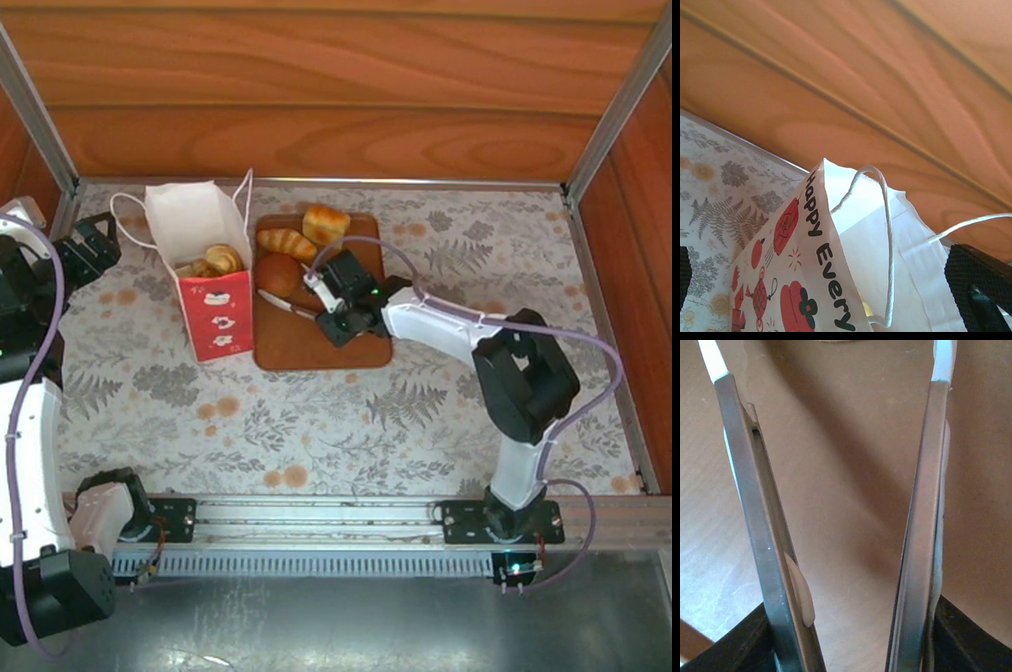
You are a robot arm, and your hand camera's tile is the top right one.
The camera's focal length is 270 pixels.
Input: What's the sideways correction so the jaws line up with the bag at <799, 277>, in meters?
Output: left: 0.014 m
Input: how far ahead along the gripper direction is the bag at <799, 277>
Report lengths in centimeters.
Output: 8.8 cm
